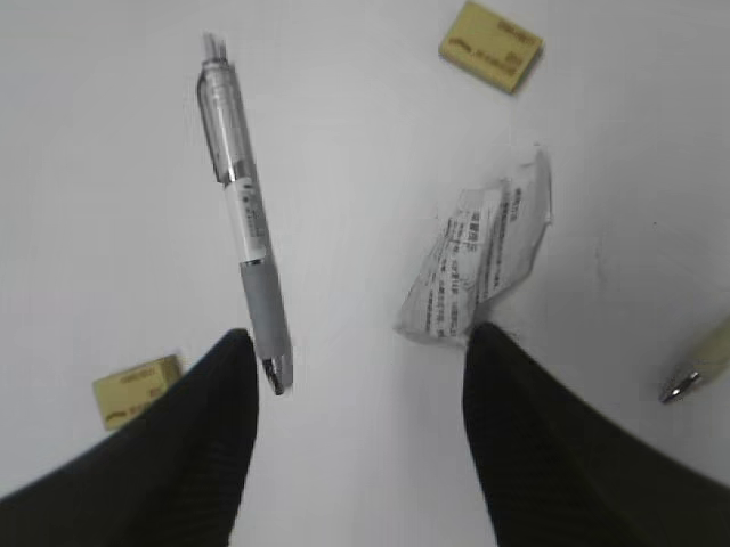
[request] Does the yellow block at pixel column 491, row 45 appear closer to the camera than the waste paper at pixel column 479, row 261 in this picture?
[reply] No
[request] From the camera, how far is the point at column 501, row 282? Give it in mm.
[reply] Depth: 201 millimeters.
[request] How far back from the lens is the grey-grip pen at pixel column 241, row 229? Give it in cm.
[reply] 22.3 centimeters from the camera.
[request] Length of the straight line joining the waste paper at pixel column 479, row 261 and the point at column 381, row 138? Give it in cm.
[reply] About 7.2 centimeters.
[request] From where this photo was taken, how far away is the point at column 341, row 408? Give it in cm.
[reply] About 22.8 centimeters from the camera.
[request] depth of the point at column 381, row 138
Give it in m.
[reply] It's about 0.223 meters away.
